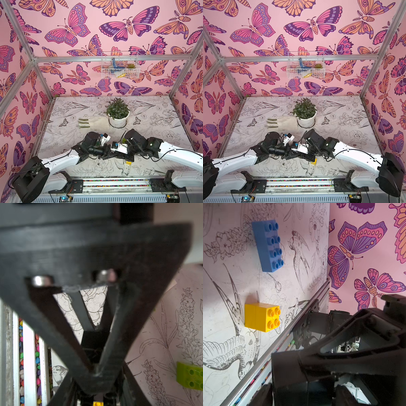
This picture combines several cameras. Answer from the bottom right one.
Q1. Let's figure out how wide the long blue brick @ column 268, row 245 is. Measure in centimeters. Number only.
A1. 3.4

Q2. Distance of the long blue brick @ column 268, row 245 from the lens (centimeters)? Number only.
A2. 19.0

